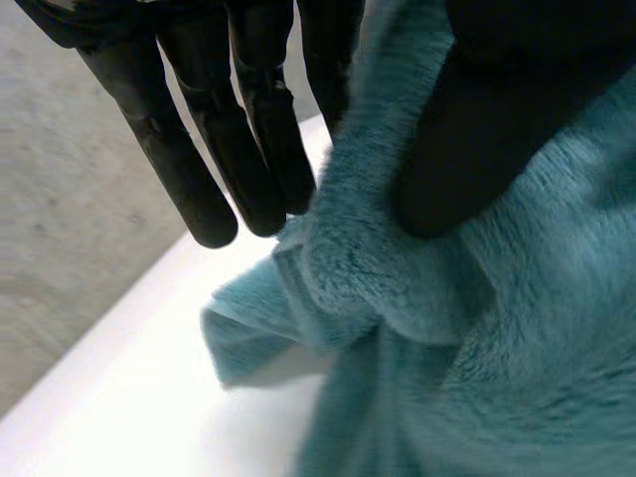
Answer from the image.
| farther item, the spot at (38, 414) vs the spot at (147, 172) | the spot at (147, 172) |
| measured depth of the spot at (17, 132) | 53 centimetres |
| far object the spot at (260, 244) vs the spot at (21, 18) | the spot at (21, 18) |
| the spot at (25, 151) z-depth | 54 centimetres |
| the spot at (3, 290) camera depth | 50 centimetres |
